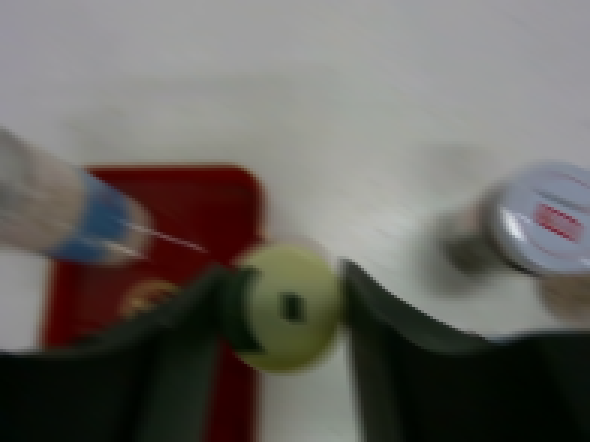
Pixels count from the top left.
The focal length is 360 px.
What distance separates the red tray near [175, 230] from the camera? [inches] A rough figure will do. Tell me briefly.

Its depth is about 12 inches.

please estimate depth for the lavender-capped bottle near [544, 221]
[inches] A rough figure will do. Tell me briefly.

Close to 7 inches.

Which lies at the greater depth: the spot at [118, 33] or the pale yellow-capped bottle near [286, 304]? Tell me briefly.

The spot at [118, 33] is the farther one.

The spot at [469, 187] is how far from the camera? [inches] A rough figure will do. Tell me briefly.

The camera is 11 inches from the spot at [469, 187].

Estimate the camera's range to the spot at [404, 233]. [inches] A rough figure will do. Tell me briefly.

The spot at [404, 233] sits about 11 inches away.

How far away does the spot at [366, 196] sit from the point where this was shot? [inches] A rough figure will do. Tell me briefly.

12 inches or so.

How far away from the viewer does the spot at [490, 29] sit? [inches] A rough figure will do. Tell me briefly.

Estimated at 13 inches.

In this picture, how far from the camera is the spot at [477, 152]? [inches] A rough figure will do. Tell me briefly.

That's 12 inches.

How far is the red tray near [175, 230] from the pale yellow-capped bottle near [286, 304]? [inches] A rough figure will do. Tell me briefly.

8 inches

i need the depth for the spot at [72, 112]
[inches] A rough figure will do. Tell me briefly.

Depth: 13 inches.

